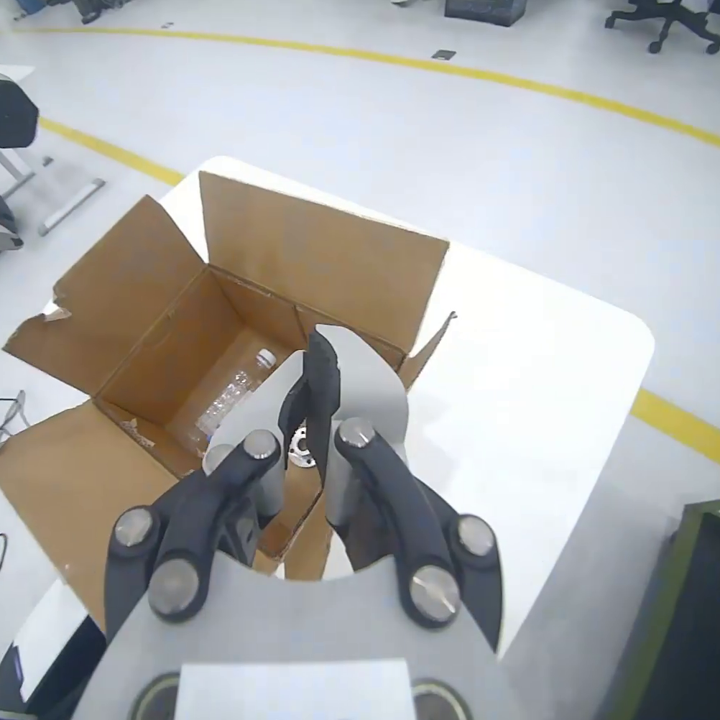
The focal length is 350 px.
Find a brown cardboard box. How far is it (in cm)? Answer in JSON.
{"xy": [157, 330], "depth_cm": 45.7}
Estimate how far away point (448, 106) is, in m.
1.725
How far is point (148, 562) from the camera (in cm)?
6.6
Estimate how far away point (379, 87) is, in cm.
191.1
